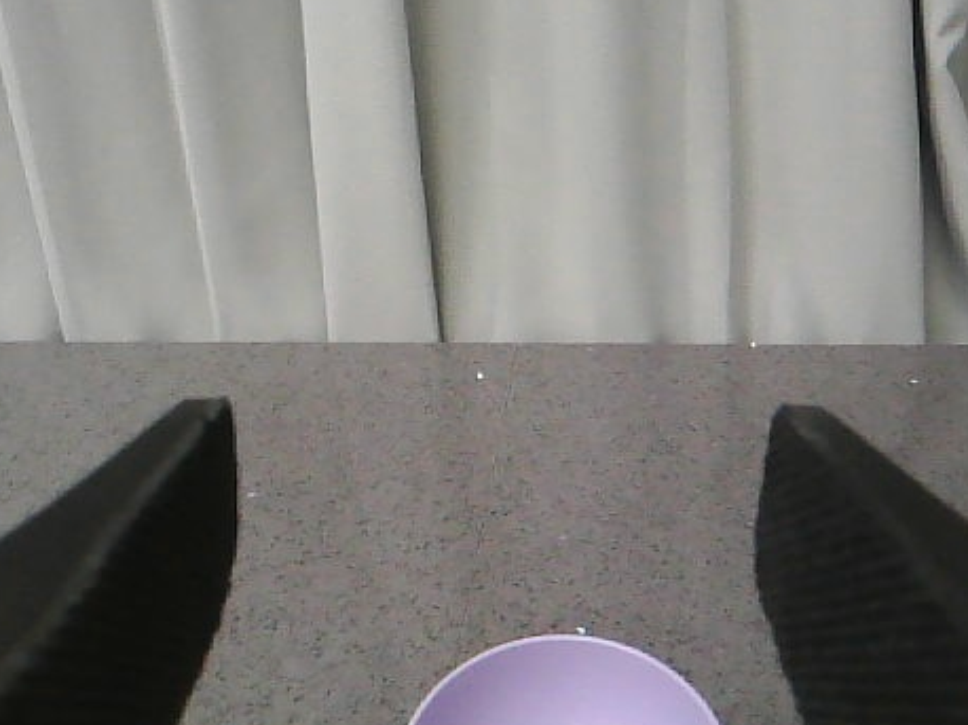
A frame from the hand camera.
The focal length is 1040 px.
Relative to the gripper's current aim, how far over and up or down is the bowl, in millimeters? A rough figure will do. 25 to the right / 310 down
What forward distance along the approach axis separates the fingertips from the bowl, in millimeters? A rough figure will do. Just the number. 270
